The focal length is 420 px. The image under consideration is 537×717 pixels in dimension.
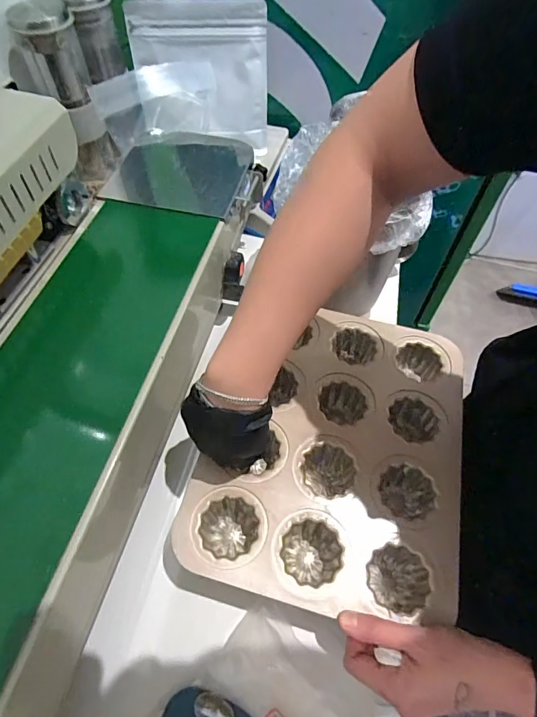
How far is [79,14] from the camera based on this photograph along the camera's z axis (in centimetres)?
56.8

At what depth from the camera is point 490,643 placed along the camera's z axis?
31.8 centimetres

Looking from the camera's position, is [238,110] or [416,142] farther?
[238,110]

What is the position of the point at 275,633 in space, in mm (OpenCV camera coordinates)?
(7, 250, 378)

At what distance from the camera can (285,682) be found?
35.5 cm

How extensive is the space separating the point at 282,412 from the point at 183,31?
1.759ft

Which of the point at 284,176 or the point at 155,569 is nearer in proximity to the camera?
the point at 155,569

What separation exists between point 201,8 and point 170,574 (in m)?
0.687

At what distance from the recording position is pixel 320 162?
0.295m

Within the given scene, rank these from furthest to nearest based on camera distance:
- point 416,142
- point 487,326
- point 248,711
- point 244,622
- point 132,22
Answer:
point 487,326 > point 132,22 > point 244,622 > point 248,711 > point 416,142

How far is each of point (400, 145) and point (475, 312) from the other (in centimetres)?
145.2

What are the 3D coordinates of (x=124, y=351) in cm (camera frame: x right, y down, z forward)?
(-20.9, -1.0, 60.2)

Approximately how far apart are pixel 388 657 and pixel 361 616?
0.105ft

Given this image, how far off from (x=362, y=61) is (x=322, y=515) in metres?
0.673

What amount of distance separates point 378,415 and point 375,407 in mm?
11

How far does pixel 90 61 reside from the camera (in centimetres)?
63.4

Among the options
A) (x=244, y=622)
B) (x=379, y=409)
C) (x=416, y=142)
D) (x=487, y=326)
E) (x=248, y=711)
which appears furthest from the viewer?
(x=487, y=326)

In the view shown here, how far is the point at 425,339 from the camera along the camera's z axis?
0.500 m

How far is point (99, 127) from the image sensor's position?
63.9 cm

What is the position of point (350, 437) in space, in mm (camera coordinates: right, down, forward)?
(86, 82, 434)

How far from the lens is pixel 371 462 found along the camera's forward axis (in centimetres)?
41.8

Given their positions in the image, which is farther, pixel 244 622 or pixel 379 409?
pixel 379 409

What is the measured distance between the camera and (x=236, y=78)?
24.09 inches
